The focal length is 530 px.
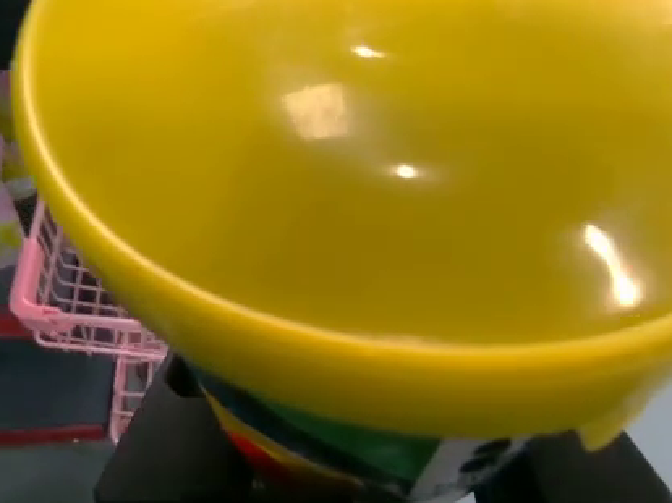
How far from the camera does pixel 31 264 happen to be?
0.470 m

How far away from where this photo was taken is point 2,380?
96.7cm

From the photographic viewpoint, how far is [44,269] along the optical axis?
1.612 ft

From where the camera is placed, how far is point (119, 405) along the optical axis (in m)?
0.987

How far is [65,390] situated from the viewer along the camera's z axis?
98.5cm

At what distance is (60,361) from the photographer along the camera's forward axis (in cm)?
99.9
